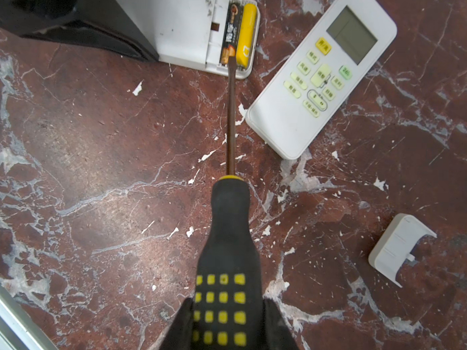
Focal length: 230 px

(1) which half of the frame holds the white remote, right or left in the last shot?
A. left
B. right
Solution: B
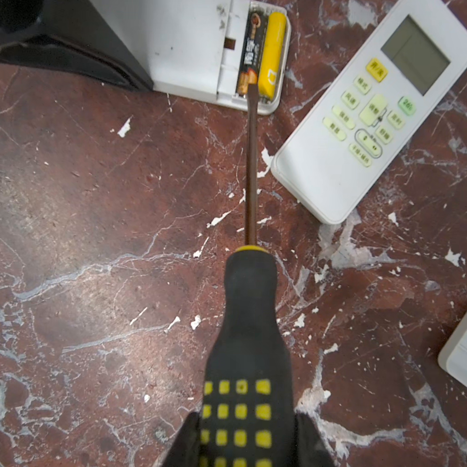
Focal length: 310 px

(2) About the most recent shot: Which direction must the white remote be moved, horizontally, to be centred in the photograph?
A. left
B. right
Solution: A
